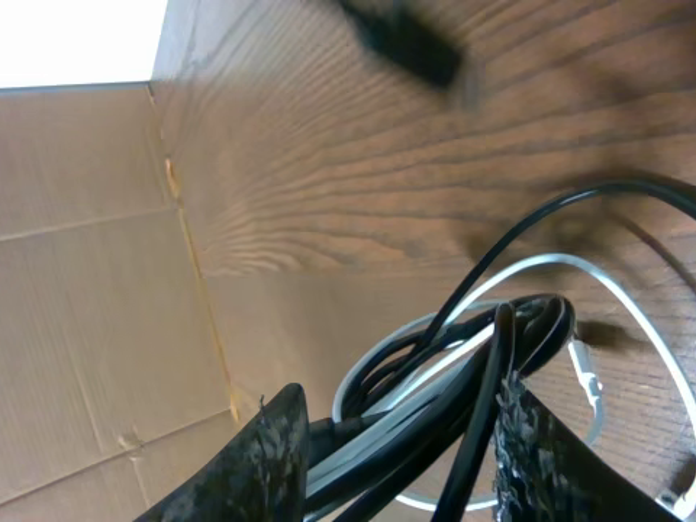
* **how much farther the surface at <186, 380> is than the surface at <361, 112>:** 60 cm
* **distance camera to the surface at <688, 409>:** 14 cm
* **point-to-point distance the surface at <96, 206>–the surface at <121, 454>:** 42 cm
* **the surface at <121, 454> distance to camera:** 82 cm
* **the surface at <96, 206> z distance from camera:** 82 cm
* **foreground pick, the surface at <498, 432> vs the surface at <208, 389>:** the surface at <498, 432>
